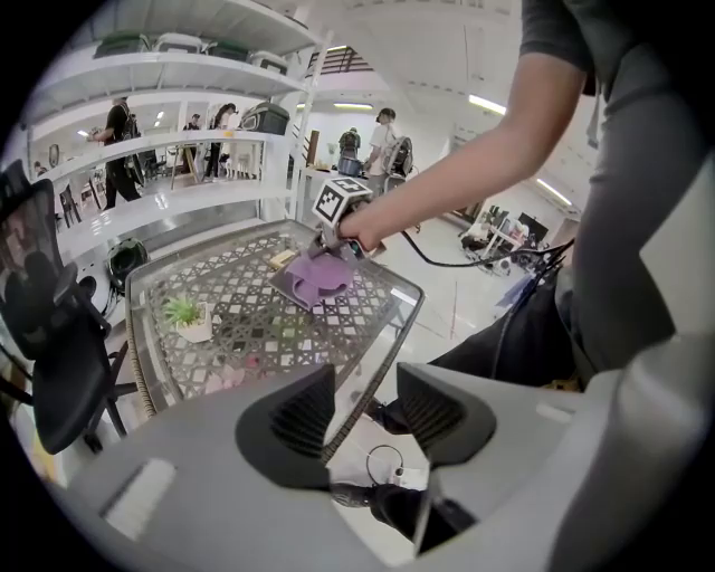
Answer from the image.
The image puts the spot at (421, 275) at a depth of 1998 mm.
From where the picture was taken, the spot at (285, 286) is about 369 mm away.
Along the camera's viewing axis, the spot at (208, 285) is 320 mm out.
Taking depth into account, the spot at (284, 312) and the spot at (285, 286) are 67 mm apart.
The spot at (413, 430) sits 88 mm from the camera.
